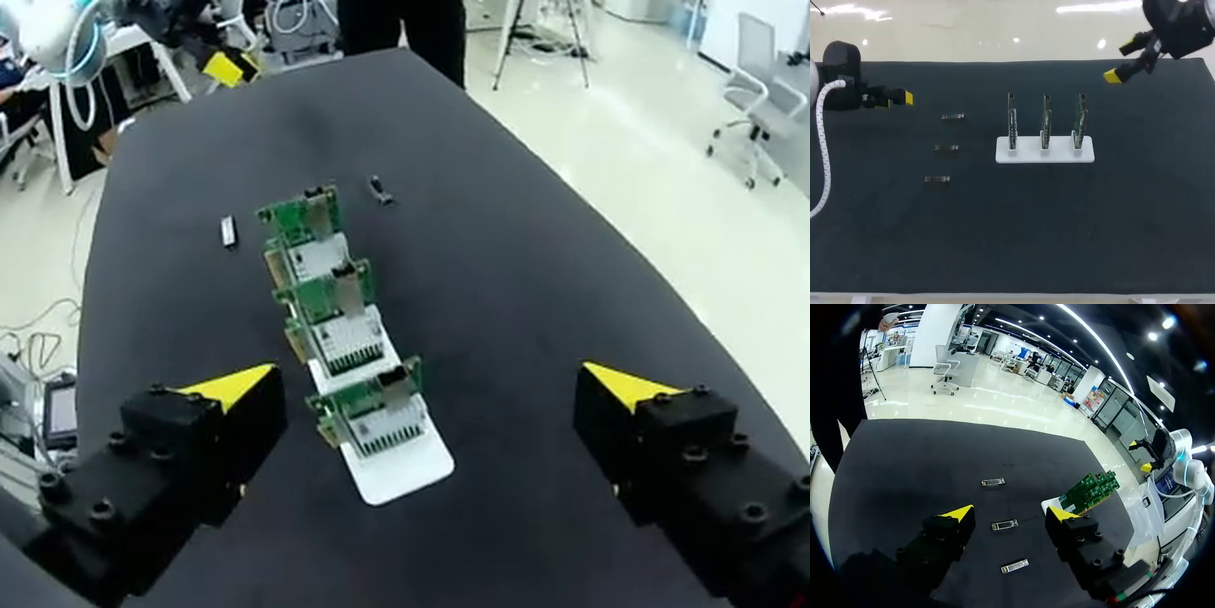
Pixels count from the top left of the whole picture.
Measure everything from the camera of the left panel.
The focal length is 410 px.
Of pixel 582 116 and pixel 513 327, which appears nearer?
pixel 513 327

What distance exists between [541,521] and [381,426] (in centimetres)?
16.0

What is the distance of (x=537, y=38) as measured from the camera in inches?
104.79

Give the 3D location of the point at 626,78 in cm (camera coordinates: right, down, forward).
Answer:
(163.2, -162.1, 233.3)

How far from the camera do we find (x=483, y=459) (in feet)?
1.054

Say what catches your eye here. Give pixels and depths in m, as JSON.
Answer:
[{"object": "boards", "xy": [341, 322], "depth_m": 0.285}]

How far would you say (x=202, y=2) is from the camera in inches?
12.71

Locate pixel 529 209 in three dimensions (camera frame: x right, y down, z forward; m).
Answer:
(0.155, -0.116, 0.477)

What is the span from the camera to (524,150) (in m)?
0.542

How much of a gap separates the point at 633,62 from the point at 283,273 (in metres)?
3.533

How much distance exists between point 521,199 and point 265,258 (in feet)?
1.064

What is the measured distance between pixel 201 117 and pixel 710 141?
267.4 centimetres

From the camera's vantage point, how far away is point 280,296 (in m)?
0.245

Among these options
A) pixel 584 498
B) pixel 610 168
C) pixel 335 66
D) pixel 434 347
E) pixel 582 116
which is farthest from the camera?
pixel 582 116

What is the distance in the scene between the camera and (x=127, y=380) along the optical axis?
0.367 m

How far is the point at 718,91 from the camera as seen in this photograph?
231.4cm

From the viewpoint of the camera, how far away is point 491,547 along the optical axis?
0.277 meters

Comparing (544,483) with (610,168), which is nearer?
(544,483)
